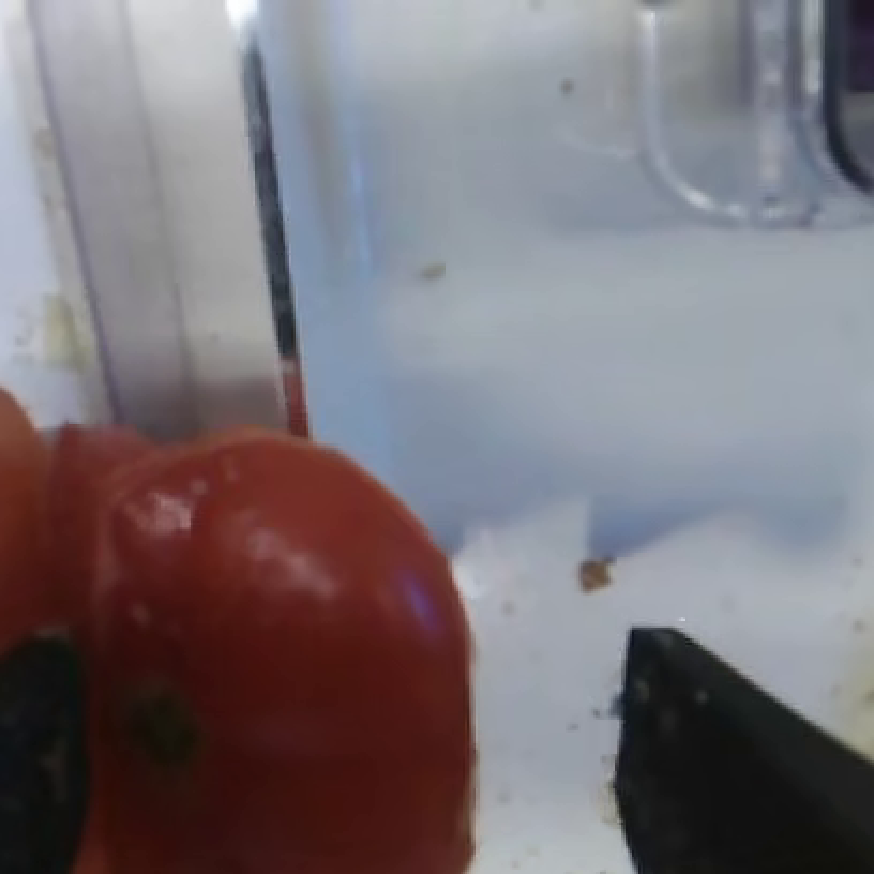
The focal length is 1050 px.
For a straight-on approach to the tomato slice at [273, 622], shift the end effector 9 mm left and 15 mm up.
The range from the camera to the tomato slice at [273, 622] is 109 mm.
